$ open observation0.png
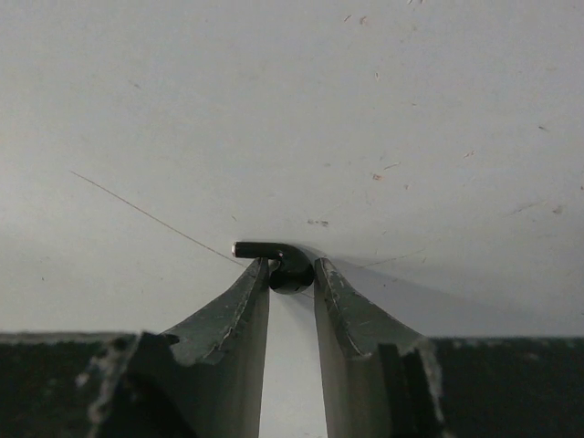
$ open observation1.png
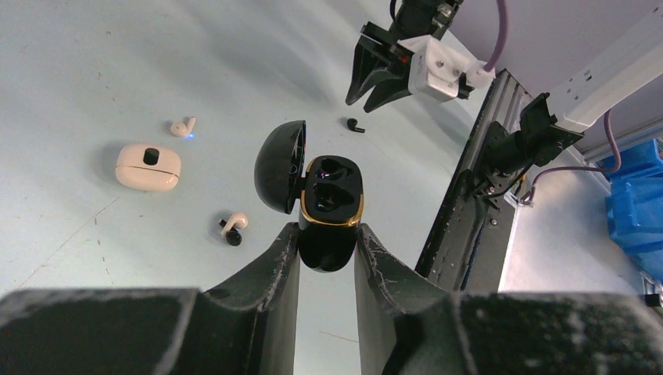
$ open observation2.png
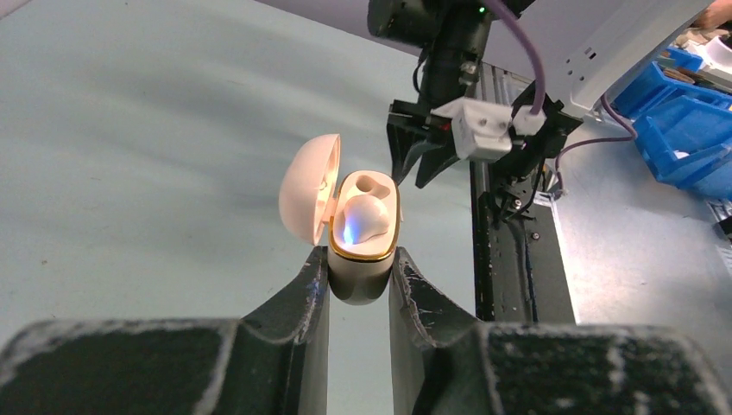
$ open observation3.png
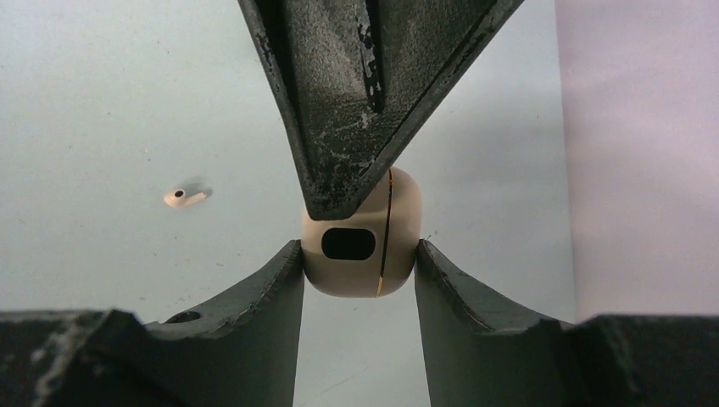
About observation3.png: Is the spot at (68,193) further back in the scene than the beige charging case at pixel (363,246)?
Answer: yes
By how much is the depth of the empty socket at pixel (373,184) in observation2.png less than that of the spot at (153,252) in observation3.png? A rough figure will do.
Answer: 17 centimetres
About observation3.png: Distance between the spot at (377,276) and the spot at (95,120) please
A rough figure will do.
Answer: ~27 centimetres
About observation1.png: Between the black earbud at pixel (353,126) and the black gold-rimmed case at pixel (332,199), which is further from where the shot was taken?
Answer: the black earbud
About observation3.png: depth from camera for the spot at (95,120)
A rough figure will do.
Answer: ~28 centimetres
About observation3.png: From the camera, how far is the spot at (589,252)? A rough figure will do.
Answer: ~52 centimetres
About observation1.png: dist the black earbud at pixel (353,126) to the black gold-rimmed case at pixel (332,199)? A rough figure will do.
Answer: ~37 centimetres
